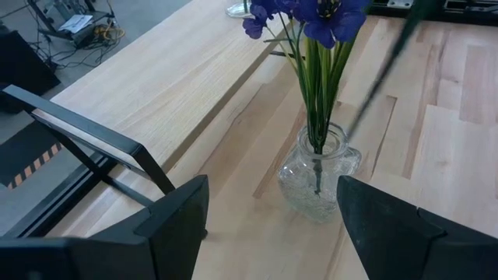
Question: Should someone who says the tall vase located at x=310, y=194 appears right of the gripper in the wrist camera view be corrected?
Answer: no

Question: If the photo were rotated 90 degrees clockwise, which would be further left: the tall vase or the bloom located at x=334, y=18?
Answer: the tall vase

Question: In a re-render with exponential distance fog, which would show stronger contrast, the bloom or the tall vase?
Answer: the bloom

